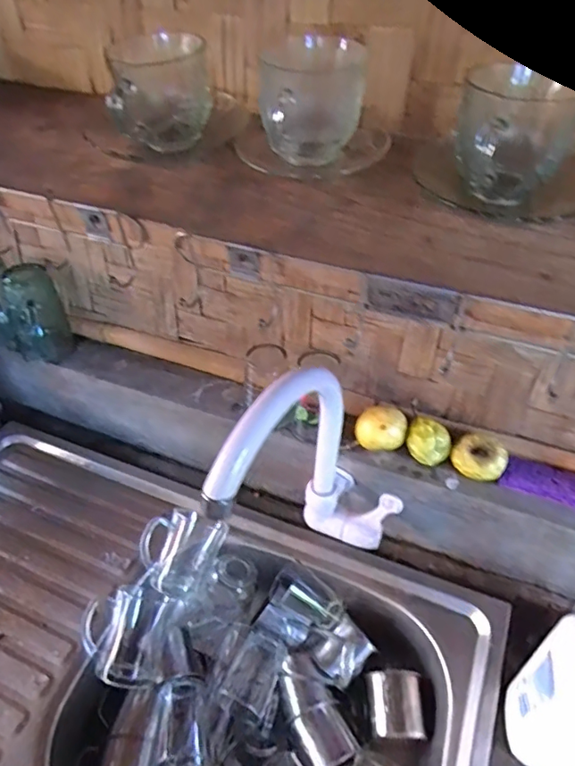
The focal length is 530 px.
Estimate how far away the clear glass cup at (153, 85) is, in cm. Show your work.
Endpoints: (160, 31), (160, 152)
True size: about 10.0 cm
Size in pixels = 152 - 31 = 121 px
Depth = focal length * true size / size in pixels = 530 * 10.0 / 121 = 43.8 cm
